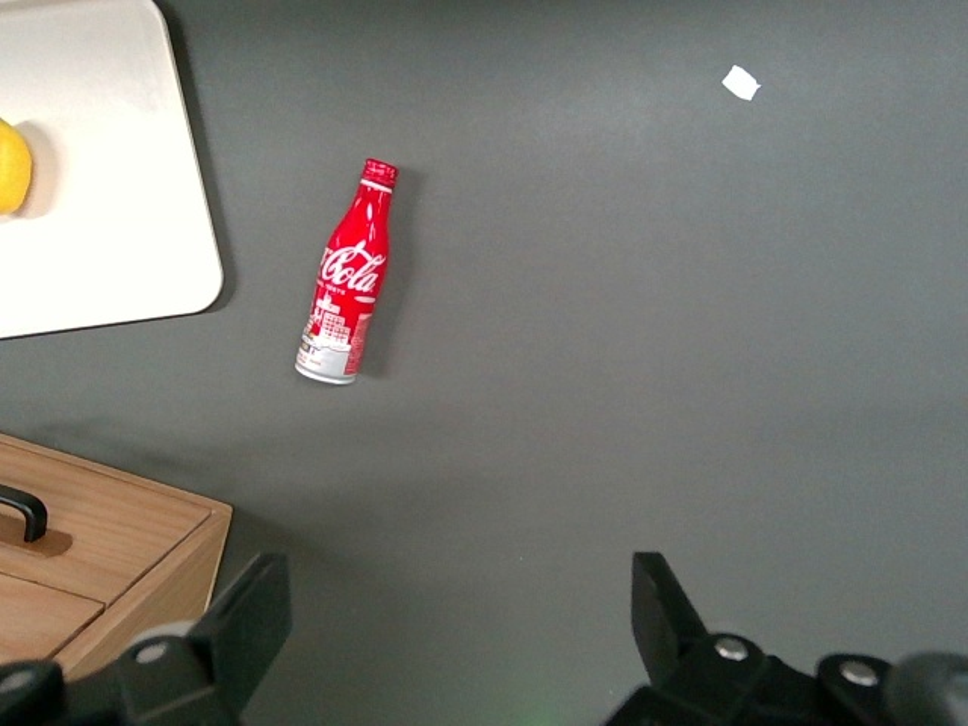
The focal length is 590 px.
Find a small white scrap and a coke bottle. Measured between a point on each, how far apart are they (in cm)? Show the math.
Small white scrap: at (744, 86), depth ≈ 48.2 cm
Coke bottle: at (357, 250), depth ≈ 46.6 cm
Difference across the image ≈ 34.8 cm
Depth difference = 48.2 − 46.6 = 1.6 cm
Total distance = √(difference across the image² + depth difference²) = √(34.8² + 1.6²) = 34.8 cm
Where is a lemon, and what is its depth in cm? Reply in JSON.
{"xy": [15, 155], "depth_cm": 47.6}
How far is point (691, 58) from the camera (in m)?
0.478
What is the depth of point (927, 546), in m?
0.566
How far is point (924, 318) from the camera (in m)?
0.520
